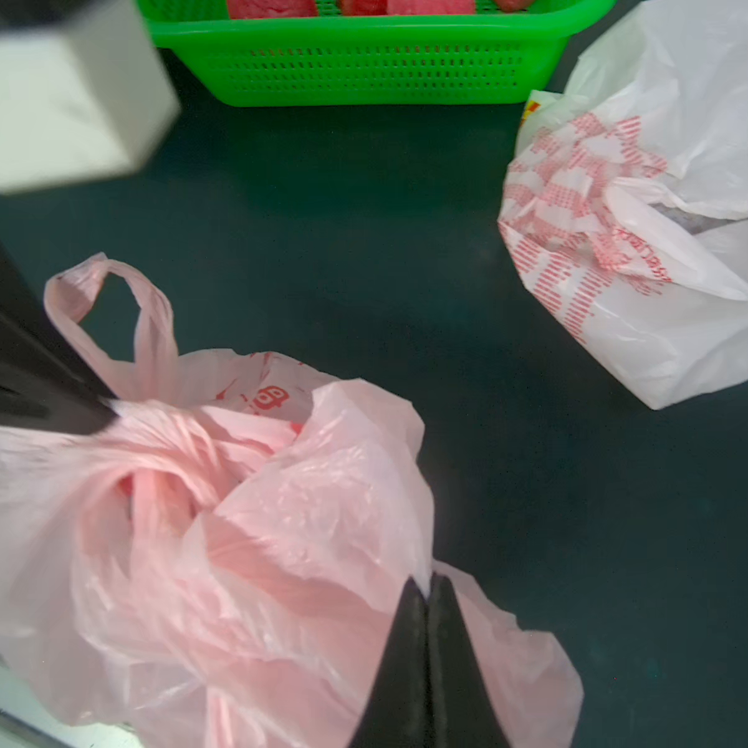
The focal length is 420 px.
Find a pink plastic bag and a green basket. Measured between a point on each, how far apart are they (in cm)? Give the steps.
Pink plastic bag: pixel (285, 536), depth ≈ 12.1 cm
Green basket: pixel (480, 58), depth ≈ 32.1 cm
Offset across the image ≈ 28.4 cm
Depth offset = 32.1 − 12.1 = 20.0 cm
Distance = √(offset across the image² + depth offset²) = √(28.4² + 20.0²) = 34.7 cm
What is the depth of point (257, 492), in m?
0.125
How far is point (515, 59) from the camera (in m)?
0.321
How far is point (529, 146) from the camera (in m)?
0.305
